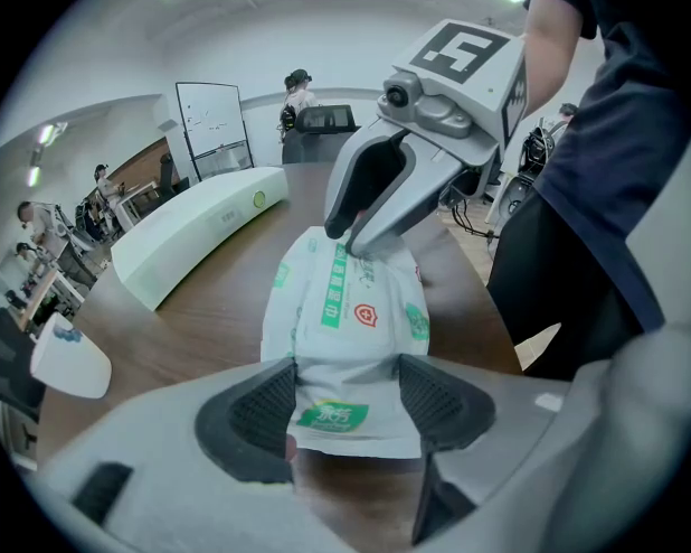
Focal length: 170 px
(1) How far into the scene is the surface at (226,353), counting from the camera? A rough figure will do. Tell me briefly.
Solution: From the viewpoint of this photo, the surface at (226,353) is 13 cm away.
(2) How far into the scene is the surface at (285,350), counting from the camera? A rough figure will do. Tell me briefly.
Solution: From the viewpoint of this photo, the surface at (285,350) is 10 cm away.
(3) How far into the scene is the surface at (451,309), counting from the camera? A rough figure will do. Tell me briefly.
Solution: From the viewpoint of this photo, the surface at (451,309) is 16 cm away.
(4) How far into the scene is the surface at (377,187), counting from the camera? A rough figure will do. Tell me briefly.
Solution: From the viewpoint of this photo, the surface at (377,187) is 16 cm away.
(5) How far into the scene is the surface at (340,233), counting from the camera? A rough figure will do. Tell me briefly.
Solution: From the viewpoint of this photo, the surface at (340,233) is 15 cm away.
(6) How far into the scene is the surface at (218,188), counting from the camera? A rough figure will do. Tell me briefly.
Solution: From the viewpoint of this photo, the surface at (218,188) is 25 cm away.
